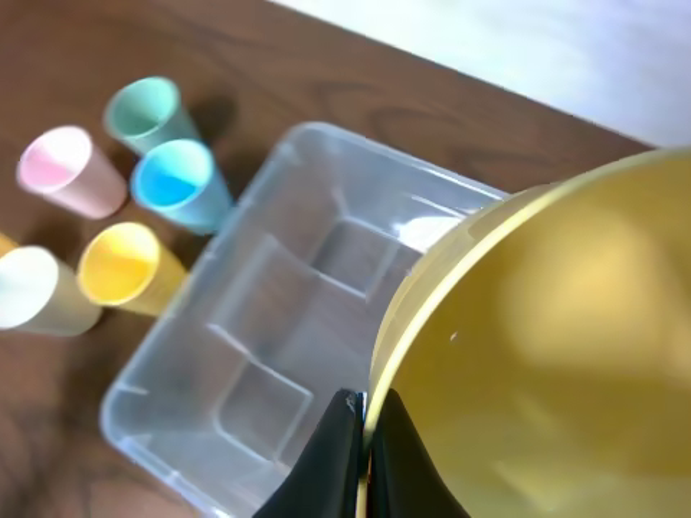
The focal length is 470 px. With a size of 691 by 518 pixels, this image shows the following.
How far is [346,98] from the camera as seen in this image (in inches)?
21.60

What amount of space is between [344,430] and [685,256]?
11.3 cm

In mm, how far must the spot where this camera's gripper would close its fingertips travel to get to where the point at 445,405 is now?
50

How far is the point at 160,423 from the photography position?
0.347m

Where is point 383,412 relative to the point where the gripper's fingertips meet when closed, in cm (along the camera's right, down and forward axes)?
(0.3, -0.8, -1.5)

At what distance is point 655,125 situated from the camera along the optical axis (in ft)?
1.388

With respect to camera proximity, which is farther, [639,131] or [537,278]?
[639,131]

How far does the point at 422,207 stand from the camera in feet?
1.261

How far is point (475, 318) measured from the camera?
13.7cm

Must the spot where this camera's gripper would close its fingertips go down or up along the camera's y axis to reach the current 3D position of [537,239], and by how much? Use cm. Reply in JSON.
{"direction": "up", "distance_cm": 4.0}

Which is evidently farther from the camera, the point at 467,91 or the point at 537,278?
the point at 467,91

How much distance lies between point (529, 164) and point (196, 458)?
404mm

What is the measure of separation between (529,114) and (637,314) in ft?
1.352

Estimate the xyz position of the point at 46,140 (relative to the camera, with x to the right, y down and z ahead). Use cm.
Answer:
(-31.0, -12.4, 49.3)

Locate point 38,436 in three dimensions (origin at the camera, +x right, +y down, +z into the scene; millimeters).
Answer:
(-300, 174, 463)

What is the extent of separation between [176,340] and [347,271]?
18.5 cm

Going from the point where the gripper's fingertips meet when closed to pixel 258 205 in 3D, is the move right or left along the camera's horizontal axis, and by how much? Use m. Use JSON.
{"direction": "left", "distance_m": 0.069}

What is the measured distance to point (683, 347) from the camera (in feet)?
0.442

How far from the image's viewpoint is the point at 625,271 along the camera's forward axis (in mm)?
132

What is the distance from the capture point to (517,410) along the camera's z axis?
0.469 ft

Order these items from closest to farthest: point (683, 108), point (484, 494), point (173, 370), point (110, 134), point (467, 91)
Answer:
1. point (484, 494)
2. point (173, 370)
3. point (683, 108)
4. point (467, 91)
5. point (110, 134)

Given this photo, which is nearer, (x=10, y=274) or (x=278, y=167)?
(x=278, y=167)

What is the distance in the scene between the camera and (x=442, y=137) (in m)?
0.503

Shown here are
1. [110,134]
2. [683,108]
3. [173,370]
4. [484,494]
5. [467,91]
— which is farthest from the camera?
[110,134]

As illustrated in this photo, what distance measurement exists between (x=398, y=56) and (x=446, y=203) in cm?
28.5

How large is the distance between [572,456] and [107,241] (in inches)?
16.33

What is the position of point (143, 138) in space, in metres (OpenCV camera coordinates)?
(-0.204, -0.122, 0.477)
